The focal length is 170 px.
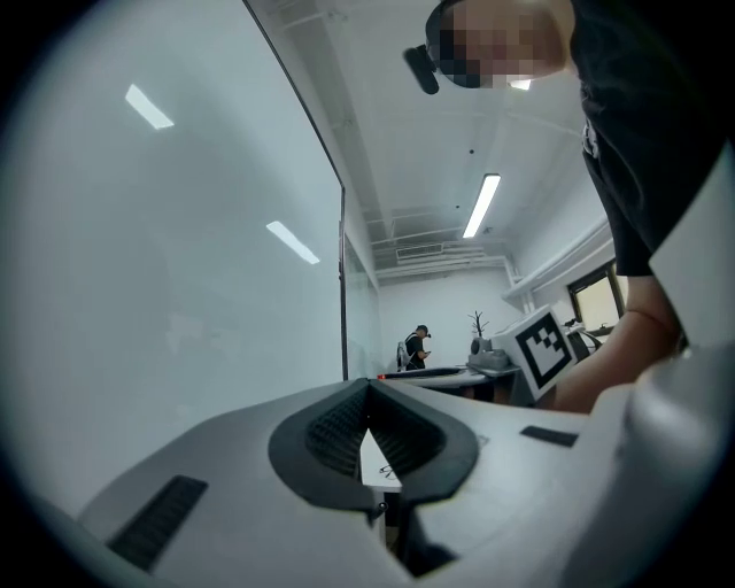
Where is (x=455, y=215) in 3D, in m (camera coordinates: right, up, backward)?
(1.660, 1.486, -2.895)

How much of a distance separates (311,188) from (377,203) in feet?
9.111

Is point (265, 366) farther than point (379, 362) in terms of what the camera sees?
No

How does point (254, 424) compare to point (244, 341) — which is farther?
point (244, 341)

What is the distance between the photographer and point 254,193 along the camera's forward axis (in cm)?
16.0

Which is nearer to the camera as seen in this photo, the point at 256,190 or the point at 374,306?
the point at 256,190

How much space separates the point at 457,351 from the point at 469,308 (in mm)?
938

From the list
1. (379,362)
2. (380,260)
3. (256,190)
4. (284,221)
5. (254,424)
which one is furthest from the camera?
(380,260)

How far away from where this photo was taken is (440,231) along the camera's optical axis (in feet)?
9.587

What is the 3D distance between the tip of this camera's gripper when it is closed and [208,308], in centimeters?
14.1

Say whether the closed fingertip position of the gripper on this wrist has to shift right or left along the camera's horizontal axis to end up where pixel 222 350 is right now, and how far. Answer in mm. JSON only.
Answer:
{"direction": "left", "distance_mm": 129}

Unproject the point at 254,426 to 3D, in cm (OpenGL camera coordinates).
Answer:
(-4.6, -5.5, -5.3)

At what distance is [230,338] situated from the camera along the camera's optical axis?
0.126 meters

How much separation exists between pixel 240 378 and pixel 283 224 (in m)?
0.189

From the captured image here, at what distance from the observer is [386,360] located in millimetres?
3298

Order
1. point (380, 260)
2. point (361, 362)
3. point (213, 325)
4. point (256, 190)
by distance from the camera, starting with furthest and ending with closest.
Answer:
point (380, 260) → point (361, 362) → point (256, 190) → point (213, 325)

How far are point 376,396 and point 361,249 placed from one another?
250.7 cm

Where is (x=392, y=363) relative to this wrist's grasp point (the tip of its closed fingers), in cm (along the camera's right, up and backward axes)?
(48.7, -131.9, -315.1)

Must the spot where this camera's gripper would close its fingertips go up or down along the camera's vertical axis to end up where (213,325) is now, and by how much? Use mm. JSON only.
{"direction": "up", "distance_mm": 28}

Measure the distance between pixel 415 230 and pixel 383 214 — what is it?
2.678 feet

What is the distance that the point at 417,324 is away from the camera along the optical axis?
3411 millimetres

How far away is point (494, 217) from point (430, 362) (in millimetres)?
3064

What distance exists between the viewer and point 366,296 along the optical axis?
8.784 ft

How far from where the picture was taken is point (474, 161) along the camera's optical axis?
1864mm

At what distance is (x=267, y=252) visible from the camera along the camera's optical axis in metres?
0.180

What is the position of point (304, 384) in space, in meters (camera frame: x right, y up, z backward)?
(-0.085, -0.123, -0.213)

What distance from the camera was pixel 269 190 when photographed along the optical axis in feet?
0.601
